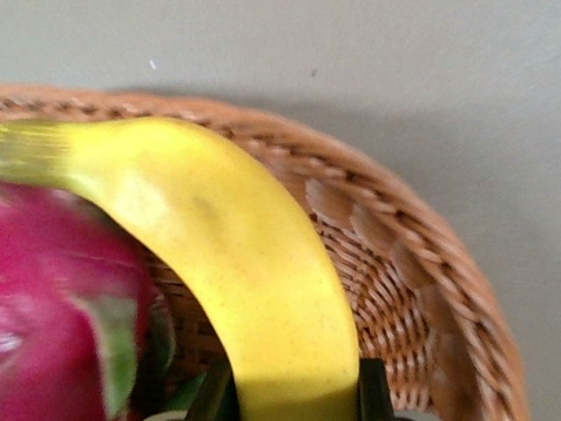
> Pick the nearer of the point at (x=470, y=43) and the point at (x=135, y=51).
point at (x=470, y=43)
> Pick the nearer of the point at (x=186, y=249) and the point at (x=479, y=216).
point at (x=186, y=249)
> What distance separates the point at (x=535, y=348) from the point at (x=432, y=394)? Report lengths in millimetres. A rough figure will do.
61
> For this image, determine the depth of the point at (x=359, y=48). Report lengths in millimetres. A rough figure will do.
234
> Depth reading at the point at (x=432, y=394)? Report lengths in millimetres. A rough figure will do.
209
